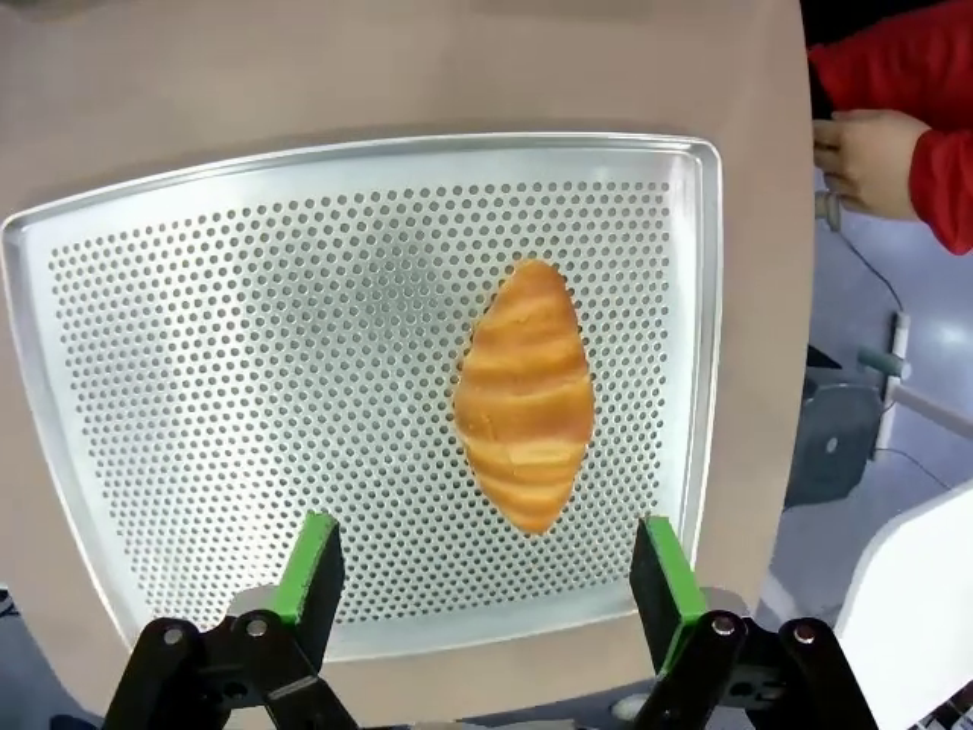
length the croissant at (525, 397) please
0.118 m
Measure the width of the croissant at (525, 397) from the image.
0.068 m
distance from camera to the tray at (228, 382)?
0.272 m
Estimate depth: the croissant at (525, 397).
0.254 m
